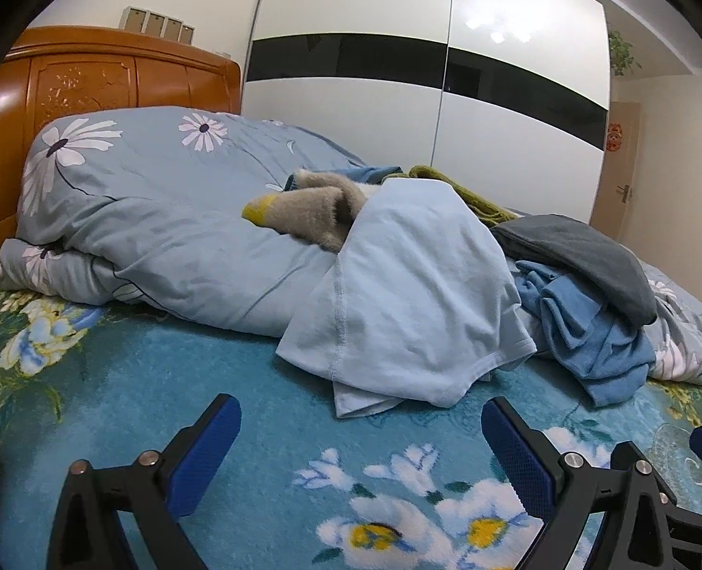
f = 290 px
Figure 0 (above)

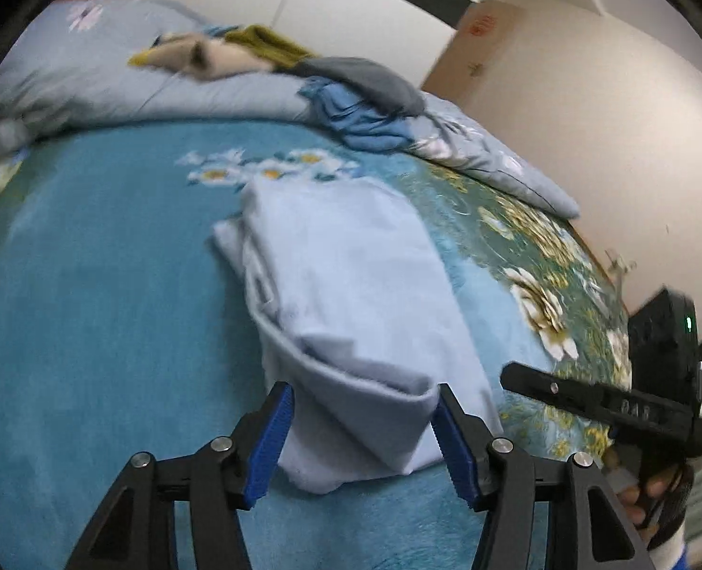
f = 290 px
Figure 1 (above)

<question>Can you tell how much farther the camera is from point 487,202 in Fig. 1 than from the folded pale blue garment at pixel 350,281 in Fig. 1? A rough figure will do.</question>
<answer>0.34 m.</answer>
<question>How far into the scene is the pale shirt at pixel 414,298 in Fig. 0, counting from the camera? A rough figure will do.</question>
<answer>About 0.22 m.</answer>
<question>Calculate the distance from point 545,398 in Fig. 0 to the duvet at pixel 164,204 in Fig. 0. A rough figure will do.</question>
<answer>I'd say 0.44 m.</answer>
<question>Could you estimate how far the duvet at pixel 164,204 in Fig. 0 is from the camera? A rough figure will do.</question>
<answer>Its depth is about 0.28 m.</answer>
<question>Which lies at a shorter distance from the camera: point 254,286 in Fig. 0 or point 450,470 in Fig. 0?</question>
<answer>That's point 450,470 in Fig. 0.</answer>
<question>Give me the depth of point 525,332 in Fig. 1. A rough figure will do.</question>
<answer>0.29 m.</answer>
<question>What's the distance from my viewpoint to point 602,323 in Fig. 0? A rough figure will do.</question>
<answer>About 0.21 m.</answer>
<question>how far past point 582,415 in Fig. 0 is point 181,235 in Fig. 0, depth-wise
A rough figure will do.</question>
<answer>My estimate is 0.08 m.</answer>
